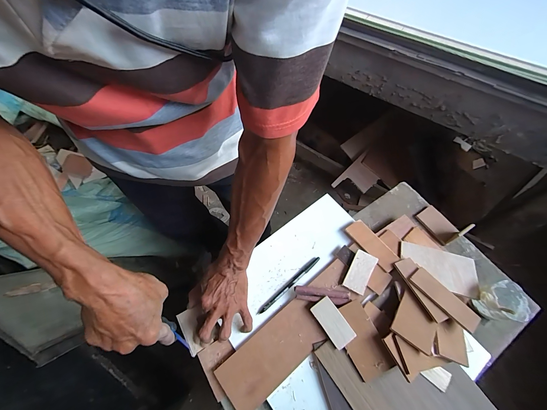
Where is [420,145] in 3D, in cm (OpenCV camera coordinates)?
(64.0, -26.1, 107.7)

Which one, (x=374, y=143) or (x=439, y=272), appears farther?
(x=374, y=143)

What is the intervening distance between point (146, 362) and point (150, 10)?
93.3cm

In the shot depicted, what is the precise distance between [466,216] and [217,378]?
1.25 m

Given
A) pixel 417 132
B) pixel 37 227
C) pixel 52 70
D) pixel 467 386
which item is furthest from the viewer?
pixel 417 132

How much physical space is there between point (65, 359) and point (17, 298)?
178 mm

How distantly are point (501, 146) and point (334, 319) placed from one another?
0.66m

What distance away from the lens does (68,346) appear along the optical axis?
0.51 metres

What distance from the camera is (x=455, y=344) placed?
0.39 metres

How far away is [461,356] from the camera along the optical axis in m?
0.38

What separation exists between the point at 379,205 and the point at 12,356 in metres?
0.81

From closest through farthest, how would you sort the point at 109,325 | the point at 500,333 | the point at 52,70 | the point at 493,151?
the point at 52,70
the point at 109,325
the point at 500,333
the point at 493,151

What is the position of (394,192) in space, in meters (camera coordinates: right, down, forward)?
(0.286, -0.030, 0.587)

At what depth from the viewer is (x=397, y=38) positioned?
24.44 inches

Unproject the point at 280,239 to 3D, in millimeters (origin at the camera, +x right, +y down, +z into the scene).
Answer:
(14, 72, 517)

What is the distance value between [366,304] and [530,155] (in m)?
0.61

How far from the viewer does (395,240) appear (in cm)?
50.7

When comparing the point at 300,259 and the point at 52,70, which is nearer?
the point at 52,70

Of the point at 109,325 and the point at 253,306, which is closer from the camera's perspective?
the point at 109,325

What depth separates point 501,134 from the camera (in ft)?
2.12

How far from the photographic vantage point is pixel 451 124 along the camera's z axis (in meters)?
0.69

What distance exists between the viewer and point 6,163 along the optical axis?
0.763 ft

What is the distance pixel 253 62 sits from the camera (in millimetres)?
203
